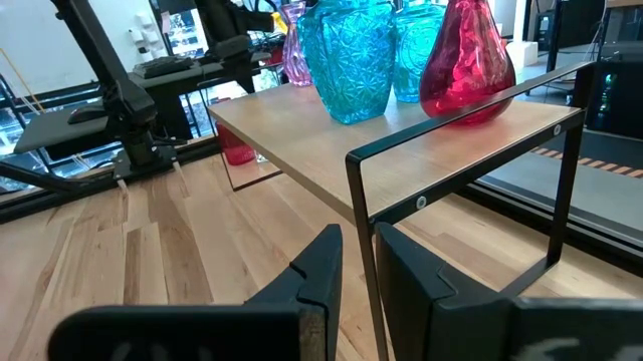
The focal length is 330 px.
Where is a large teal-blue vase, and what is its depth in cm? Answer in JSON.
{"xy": [347, 26], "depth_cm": 25.5}
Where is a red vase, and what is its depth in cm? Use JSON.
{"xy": [469, 71], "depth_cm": 22.7}
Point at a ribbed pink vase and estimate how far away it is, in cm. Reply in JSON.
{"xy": [295, 68], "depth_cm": 47.6}
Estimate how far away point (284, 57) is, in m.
0.481
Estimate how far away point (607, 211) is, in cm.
154.7
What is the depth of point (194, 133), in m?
1.101
